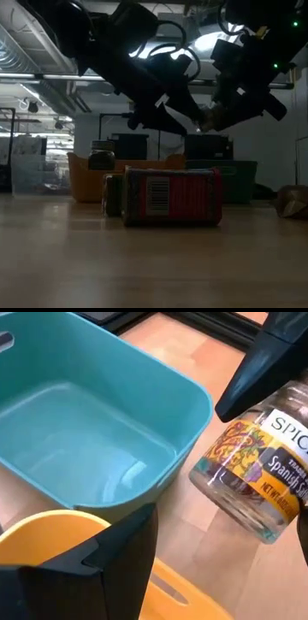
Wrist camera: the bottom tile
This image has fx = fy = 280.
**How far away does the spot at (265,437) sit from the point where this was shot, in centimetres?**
About 8.8 cm.

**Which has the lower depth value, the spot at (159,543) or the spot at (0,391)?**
It looks like the spot at (159,543) is nearer.

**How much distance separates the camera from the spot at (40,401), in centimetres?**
Approximately 31.5 cm.

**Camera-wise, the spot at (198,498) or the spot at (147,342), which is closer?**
The spot at (198,498), I think.

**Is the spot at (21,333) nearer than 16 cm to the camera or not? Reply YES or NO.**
NO

